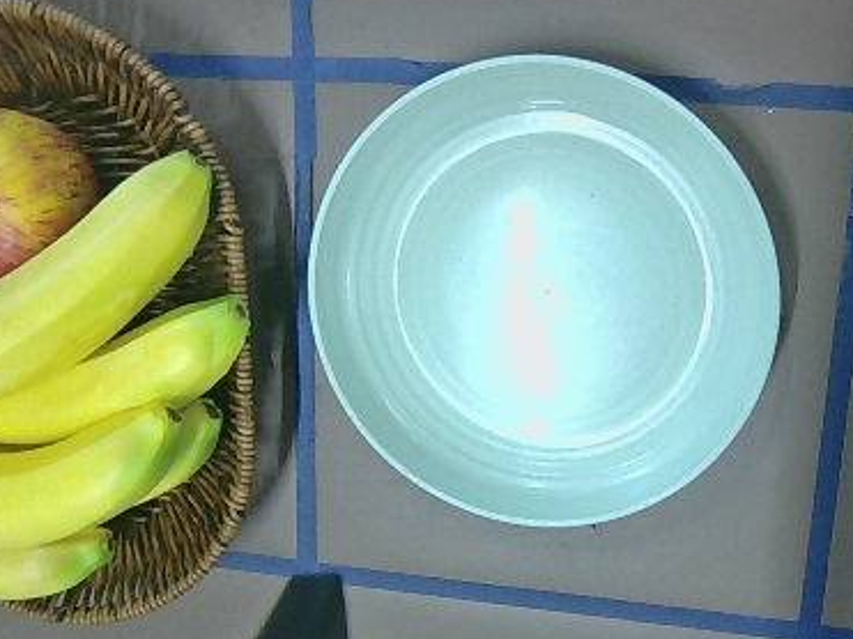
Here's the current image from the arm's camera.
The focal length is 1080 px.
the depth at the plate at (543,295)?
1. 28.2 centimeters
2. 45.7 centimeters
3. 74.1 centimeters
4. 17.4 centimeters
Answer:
2.
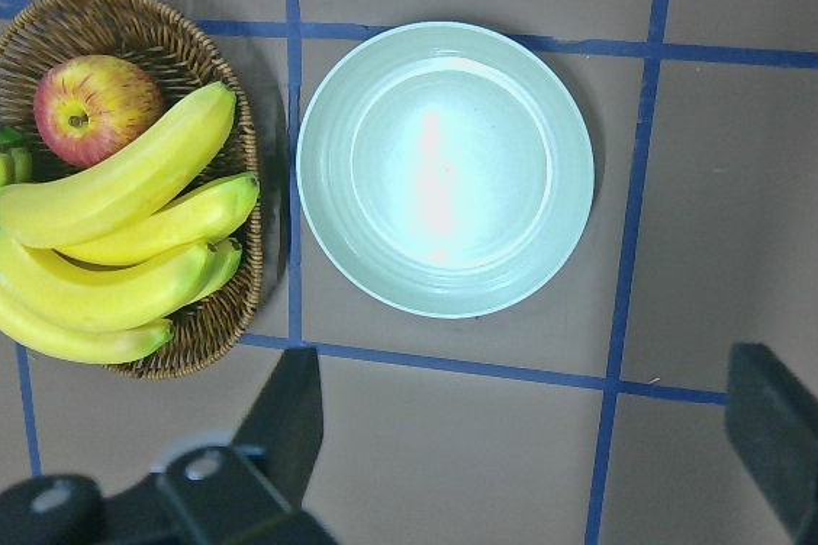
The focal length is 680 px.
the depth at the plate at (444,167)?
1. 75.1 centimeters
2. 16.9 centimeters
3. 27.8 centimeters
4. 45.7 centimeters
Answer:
4.
